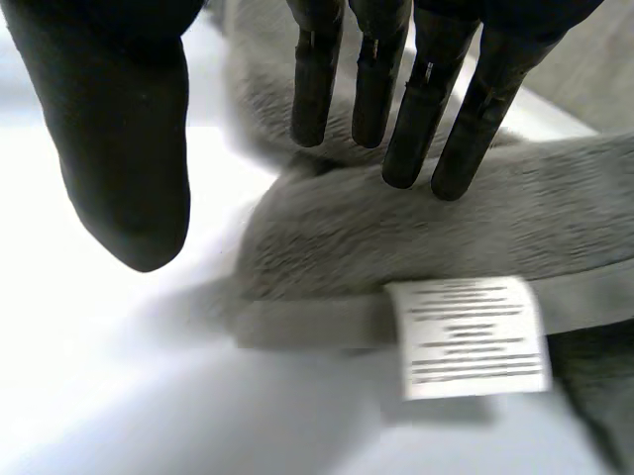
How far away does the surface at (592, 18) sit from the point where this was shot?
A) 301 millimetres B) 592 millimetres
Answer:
B
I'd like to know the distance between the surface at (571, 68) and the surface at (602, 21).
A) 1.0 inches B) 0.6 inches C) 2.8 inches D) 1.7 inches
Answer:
C
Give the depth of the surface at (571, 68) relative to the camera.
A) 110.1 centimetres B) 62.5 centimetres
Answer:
B
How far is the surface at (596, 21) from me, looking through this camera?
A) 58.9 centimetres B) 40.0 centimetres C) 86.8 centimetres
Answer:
A
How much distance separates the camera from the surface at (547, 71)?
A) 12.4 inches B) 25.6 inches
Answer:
B
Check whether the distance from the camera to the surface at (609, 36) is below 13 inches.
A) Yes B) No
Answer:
B
